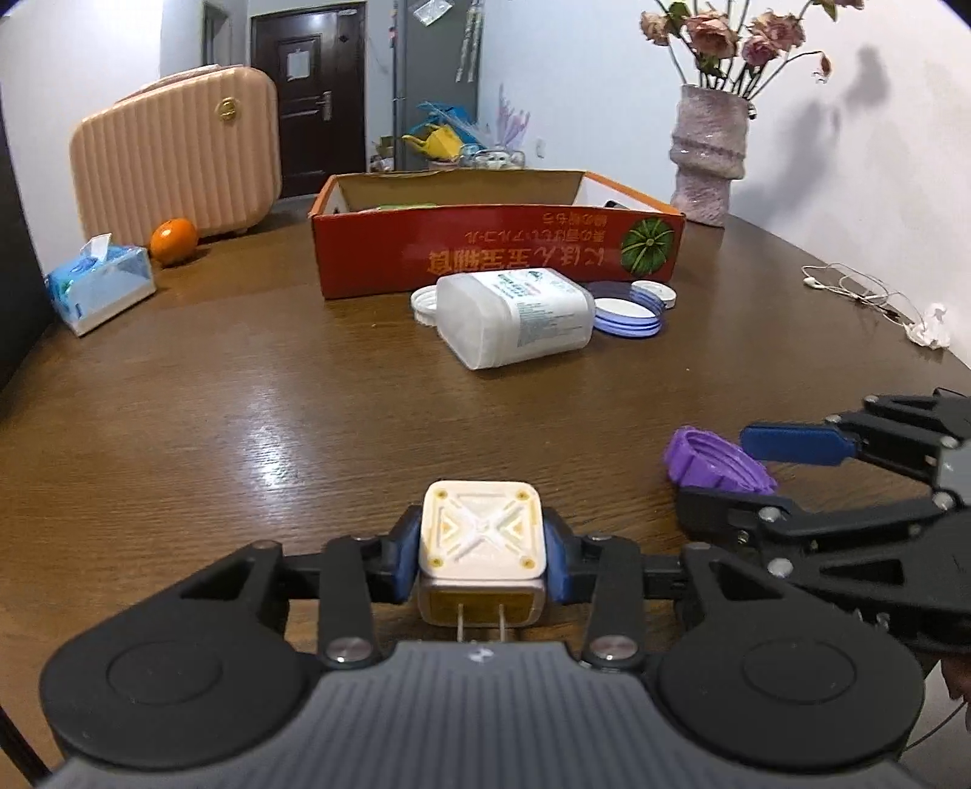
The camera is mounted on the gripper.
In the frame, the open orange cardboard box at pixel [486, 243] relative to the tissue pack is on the right.
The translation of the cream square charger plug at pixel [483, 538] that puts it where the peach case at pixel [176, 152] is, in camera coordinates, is 38 centimeters to the left, 35 centimeters up and 27 centimeters forward.
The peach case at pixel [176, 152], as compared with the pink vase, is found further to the left in the image.
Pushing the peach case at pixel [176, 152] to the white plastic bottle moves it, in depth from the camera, closer
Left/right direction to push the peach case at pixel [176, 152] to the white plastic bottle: right.
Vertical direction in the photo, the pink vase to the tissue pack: down.
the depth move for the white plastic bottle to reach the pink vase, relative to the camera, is farther
